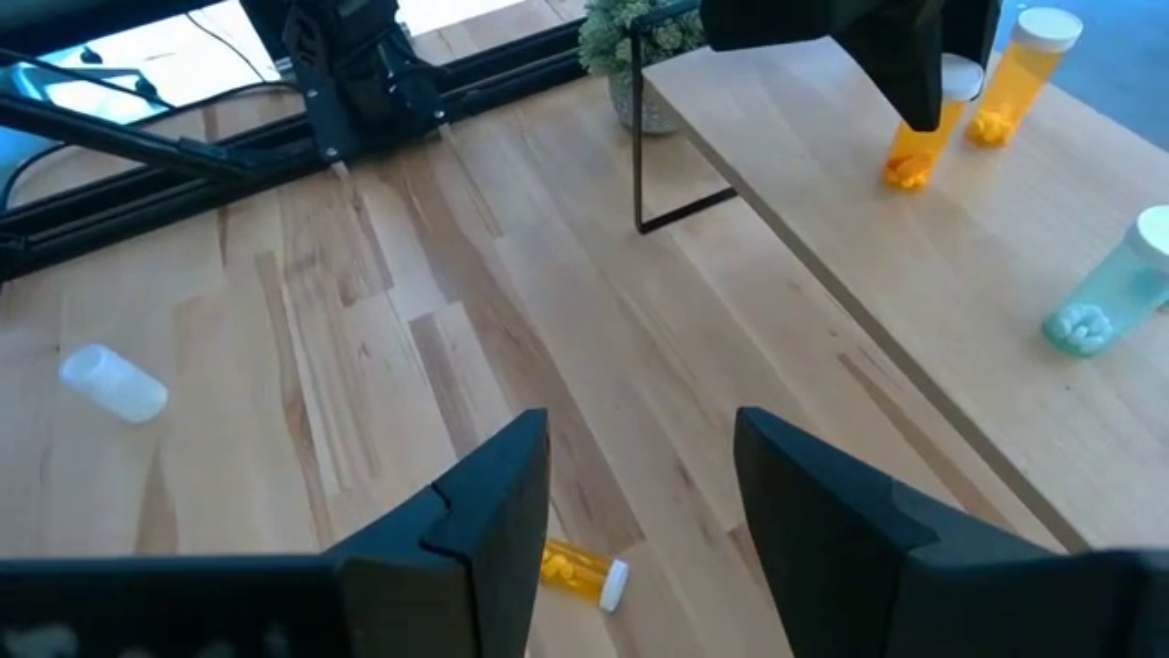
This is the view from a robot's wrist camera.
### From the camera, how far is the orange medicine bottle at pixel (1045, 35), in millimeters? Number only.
264

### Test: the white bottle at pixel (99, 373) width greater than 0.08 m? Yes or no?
no

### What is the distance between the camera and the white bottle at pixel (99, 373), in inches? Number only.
15.2

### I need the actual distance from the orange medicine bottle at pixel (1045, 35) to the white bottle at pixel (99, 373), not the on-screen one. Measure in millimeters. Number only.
567

